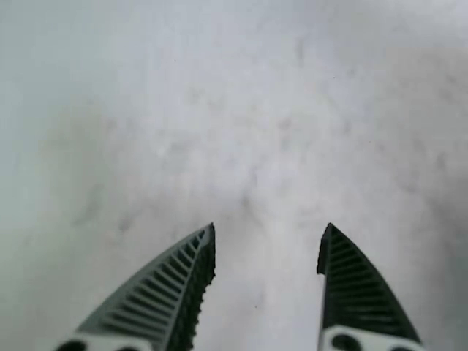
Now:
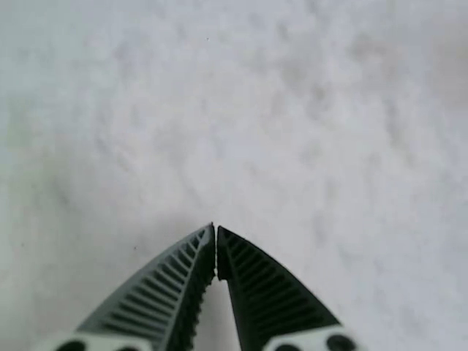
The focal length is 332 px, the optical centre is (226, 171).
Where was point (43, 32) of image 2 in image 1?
[216, 84]
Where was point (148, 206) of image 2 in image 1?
[270, 269]
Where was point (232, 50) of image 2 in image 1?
[383, 160]
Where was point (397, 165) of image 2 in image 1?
out of view
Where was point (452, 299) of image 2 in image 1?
out of view
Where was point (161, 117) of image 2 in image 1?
[303, 195]
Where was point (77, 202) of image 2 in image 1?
hidden
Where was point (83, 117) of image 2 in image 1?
[233, 171]
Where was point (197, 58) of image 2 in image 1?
[350, 155]
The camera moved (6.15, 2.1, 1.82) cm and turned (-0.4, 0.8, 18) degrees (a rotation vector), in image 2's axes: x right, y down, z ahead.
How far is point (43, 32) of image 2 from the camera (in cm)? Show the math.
In image 1: (216, 84)
Lens distortion: small
With the camera's turn undone = (216, 84) rotated by (0.4, -0.8, -18) degrees = (185, 90)
Disparity in x = 185 - 43 = 142 px
Pixels from centre = 185 - 226 = -41 px
Depth = (focal length × move right - pixels from centre × move ahead) / disparity = (332 × 6.15 - (-41) × 1.82) / 142 = (2041.8 - (-74.62)) / 142 = 2116.42 / 142 = 14.9 cm
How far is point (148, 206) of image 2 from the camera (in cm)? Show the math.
In image 1: (270, 269)
Lens distortion: small
With the camera's turn undone = (270, 269) rotated by (0.4, -0.8, -18) degrees = (293, 249)
Disparity in x = 293 - 148 = 145 px
Pixels from centre = 293 - 226 = 67 px
Depth = (focal length × move right - pixels from centre × move ahead) / disparity = (332 × 6.15 - 67 × 1.82) / 145 = (2041.8 - 121.94) / 145 = 1919.86 / 145 = 13.2 cm
